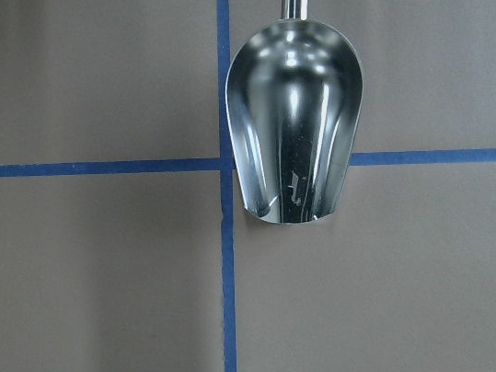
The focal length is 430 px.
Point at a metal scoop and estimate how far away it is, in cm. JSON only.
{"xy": [294, 134], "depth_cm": 31.0}
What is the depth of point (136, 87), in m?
0.350
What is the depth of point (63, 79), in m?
0.354
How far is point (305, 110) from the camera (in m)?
0.306
